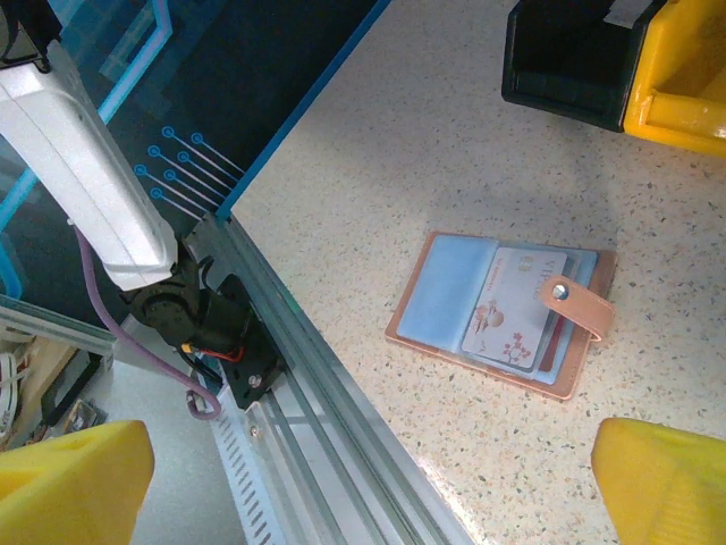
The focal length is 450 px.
Suppose the fingertips of the gripper sit at the origin. Along the camera axes, x right, y down, z forward, where is the whitish VIP card, in millimeters?
Answer: [97, 2, 218]
